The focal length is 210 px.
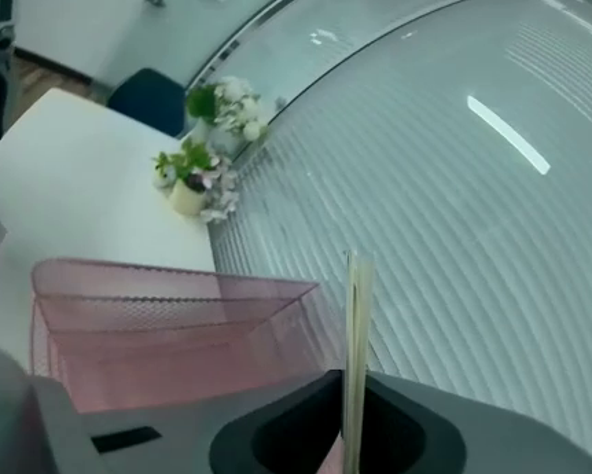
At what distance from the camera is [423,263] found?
262 mm

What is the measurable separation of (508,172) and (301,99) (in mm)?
517

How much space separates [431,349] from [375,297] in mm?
117

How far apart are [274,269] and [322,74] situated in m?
0.52

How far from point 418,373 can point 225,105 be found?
2.181 ft

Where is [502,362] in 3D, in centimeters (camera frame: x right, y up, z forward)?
(26.7, -16.6, 15.8)

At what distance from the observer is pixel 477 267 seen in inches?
8.36

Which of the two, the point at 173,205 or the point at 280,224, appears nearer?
the point at 280,224

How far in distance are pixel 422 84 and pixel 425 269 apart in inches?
14.69

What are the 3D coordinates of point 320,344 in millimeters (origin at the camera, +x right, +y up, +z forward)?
(37, -184, 327)

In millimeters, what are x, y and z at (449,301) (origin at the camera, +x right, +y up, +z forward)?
(211, -88, 226)

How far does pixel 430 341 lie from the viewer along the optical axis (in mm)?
230

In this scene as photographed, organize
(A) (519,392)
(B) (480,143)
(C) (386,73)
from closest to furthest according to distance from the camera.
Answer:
(A) (519,392) → (B) (480,143) → (C) (386,73)

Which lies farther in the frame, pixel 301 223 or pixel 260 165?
pixel 260 165

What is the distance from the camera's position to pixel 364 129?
381 mm

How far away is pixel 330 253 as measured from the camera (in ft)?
1.20

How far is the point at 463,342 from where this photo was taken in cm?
20.0

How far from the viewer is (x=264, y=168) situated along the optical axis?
543 mm

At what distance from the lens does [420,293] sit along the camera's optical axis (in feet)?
0.84

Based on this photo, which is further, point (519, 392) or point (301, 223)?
point (301, 223)

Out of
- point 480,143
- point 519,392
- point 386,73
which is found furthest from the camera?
point 386,73

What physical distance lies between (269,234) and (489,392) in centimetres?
49.7

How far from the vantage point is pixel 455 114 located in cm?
27.2
